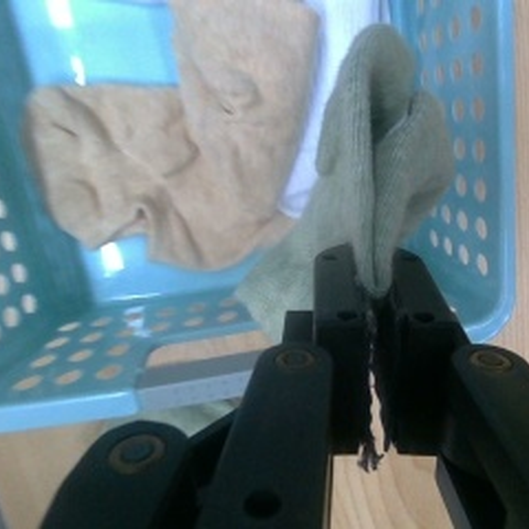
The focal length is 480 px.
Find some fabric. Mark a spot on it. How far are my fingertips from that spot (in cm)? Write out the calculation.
Where the fingertips would meet: at (354, 292), depth ≈ 11.2 cm
Fabric: at (164, 162), depth ≈ 22.3 cm
Forward = object depth - fingertip depth = 22.3 - 11.2 = 11.1 cm
Right of the fingertips ≈ -8.0 cm
Down from the fingertips ≈ -5.4 cm
Distance = √(forward² + right² + down²) = √(11.1² + (-8.0)² + (-5.4)²) = 14.7 cm
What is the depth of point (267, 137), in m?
0.210
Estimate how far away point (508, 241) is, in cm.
17.7
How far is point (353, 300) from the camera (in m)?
0.086
